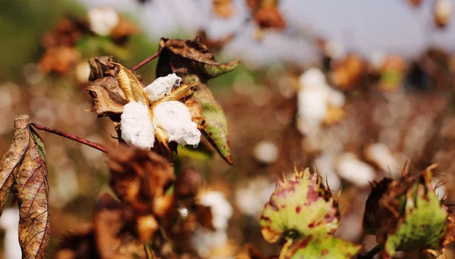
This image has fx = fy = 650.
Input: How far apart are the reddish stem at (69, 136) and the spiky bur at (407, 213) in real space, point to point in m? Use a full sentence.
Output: Going straight from the reddish stem at (69, 136) to the spiky bur at (407, 213) covers 0.185 m.
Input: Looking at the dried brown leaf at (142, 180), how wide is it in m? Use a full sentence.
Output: The real width of the dried brown leaf at (142, 180) is roughly 0.042 m.
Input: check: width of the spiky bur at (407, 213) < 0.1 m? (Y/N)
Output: Y
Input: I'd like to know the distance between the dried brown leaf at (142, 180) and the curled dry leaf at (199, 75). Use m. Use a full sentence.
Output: The vector from the dried brown leaf at (142, 180) to the curled dry leaf at (199, 75) has a length of 0.113 m.
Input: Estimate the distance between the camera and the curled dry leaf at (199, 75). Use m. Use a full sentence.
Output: The photo places the curled dry leaf at (199, 75) at a depth of 0.415 m.
